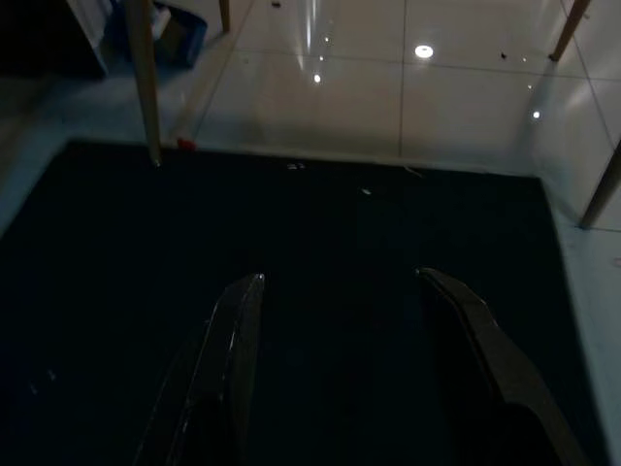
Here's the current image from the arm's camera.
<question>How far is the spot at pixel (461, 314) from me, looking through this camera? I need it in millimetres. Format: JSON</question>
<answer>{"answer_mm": 82}</answer>
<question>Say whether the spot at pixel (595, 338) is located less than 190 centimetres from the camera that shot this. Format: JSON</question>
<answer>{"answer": true}</answer>
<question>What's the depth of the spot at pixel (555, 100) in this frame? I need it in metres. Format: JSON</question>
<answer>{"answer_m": 1.156}</answer>
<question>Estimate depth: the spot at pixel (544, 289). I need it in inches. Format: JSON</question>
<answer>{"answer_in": 33.4}</answer>
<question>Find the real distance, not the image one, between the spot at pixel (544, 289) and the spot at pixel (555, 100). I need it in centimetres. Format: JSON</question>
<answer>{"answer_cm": 63.1}</answer>
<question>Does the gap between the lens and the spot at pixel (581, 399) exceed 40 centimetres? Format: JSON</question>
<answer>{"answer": true}</answer>
